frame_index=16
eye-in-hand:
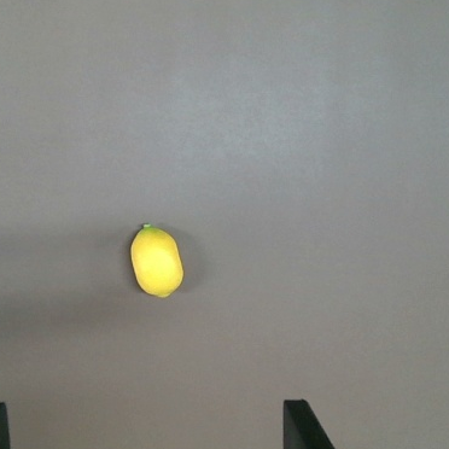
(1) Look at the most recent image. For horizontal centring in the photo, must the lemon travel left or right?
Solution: Right
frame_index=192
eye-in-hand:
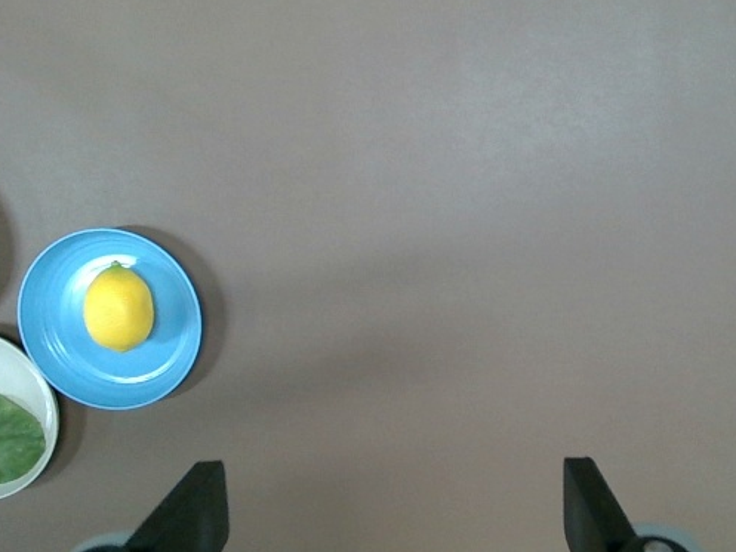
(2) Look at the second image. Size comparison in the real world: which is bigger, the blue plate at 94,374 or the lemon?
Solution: The blue plate
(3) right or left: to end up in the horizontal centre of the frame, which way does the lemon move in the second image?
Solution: Right
